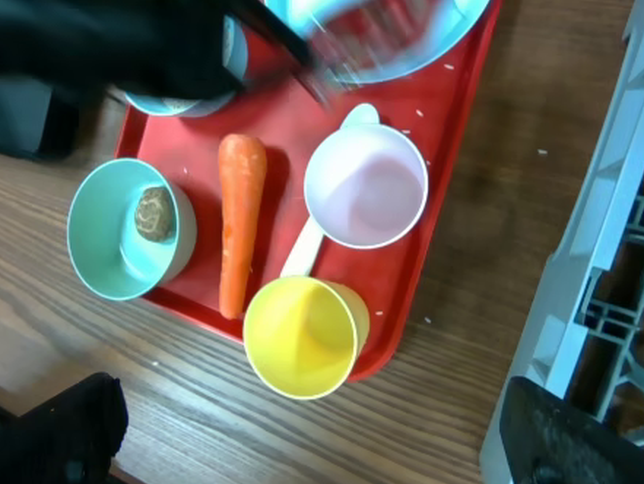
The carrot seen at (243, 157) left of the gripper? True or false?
true
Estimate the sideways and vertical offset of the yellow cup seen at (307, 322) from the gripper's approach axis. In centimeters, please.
left by 0.2 centimeters, then down by 14.9 centimeters
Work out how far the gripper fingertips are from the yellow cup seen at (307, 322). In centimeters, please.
about 27.3 centimeters
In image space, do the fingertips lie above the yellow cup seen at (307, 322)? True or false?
false
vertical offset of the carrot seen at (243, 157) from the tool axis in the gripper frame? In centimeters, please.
down by 3.4 centimeters
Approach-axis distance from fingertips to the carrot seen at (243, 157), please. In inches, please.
about 11.2 inches
